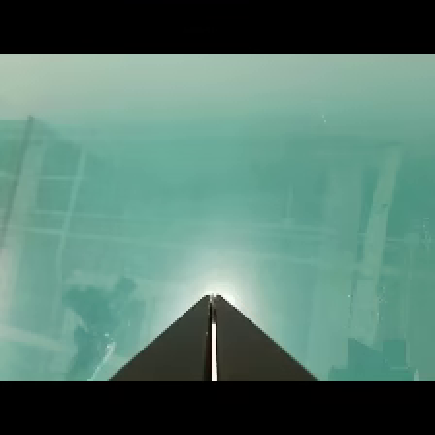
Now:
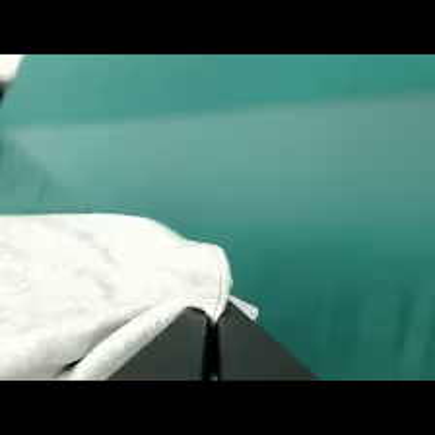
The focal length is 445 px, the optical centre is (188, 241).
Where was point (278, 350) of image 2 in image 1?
on the gripper
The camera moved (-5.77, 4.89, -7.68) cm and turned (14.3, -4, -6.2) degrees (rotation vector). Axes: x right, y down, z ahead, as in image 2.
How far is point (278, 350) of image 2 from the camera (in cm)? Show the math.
Match in image 1: it moves with the camera, so can't triangulate
Estimated depth ≈ 11.7 cm
